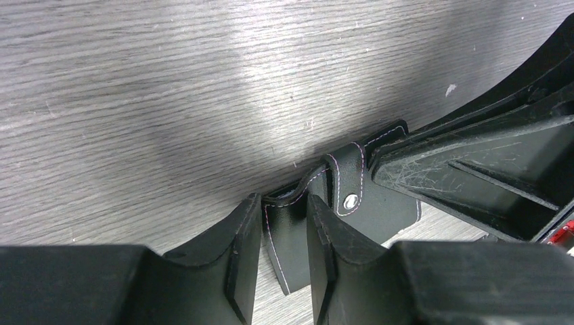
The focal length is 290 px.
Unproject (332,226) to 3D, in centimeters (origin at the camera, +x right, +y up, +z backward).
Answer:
(1.5, -2.1, -9.7)

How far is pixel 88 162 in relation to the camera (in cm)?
10.7

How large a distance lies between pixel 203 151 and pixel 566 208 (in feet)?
0.520

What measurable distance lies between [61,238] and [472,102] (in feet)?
0.648

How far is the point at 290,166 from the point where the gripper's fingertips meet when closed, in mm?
17

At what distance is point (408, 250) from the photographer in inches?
1.33

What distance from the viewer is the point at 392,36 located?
0.147m

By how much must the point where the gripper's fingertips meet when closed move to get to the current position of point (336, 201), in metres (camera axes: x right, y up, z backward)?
(0.031, -0.003, -0.014)

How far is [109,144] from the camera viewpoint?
10.7 cm

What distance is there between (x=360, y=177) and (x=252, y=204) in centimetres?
7.0

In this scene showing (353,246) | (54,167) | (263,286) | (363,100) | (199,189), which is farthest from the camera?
(263,286)

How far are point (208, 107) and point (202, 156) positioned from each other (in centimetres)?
2.2

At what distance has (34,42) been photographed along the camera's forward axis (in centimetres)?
8.6

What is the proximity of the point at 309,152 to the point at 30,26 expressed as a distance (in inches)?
4.58

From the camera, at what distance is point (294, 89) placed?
13.4 cm

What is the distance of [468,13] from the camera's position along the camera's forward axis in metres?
0.165

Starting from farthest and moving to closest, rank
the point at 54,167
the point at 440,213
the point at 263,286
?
the point at 440,213
the point at 263,286
the point at 54,167

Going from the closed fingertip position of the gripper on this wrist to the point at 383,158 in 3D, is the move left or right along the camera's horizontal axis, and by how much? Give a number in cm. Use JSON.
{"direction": "right", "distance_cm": 5.1}

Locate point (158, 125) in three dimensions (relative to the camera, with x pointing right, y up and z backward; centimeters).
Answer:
(-5.0, 1.5, -11.3)

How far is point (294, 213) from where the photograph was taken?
6.09 inches

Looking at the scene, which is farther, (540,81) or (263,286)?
(263,286)

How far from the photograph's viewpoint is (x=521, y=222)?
0.462ft

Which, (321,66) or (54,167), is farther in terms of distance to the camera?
(321,66)

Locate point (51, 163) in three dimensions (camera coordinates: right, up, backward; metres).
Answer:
(-0.083, 0.000, -0.101)

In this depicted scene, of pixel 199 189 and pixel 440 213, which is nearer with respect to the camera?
pixel 199 189

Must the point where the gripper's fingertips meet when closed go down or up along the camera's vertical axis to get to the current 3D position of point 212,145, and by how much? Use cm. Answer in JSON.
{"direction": "up", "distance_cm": 2.6}

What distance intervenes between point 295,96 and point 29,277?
11.7 centimetres
